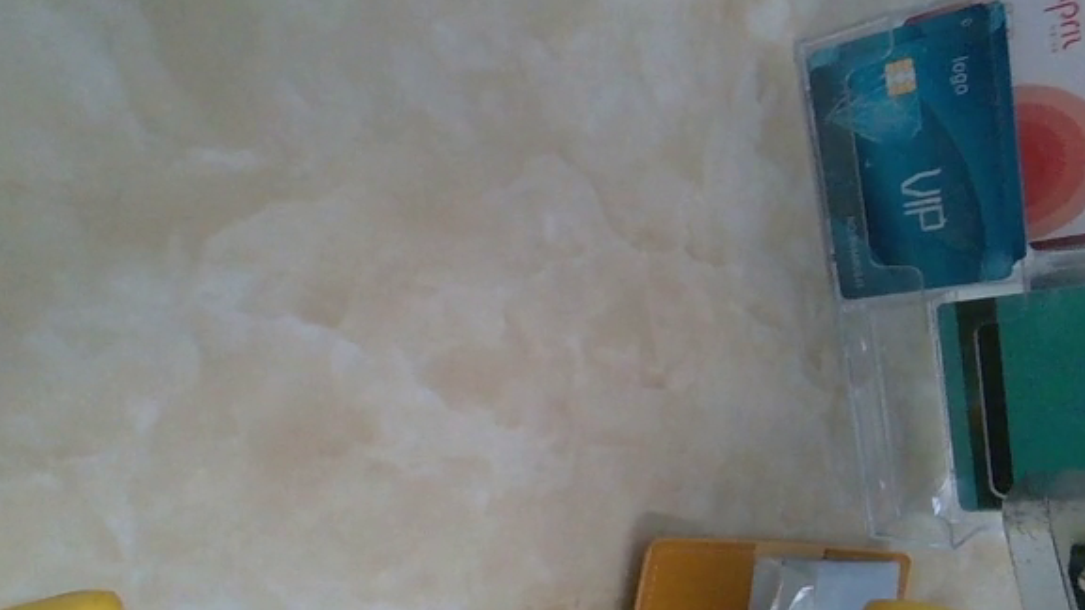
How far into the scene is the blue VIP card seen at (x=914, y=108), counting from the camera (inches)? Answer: 9.8 inches
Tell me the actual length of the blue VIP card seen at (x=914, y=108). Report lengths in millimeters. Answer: 90 millimeters
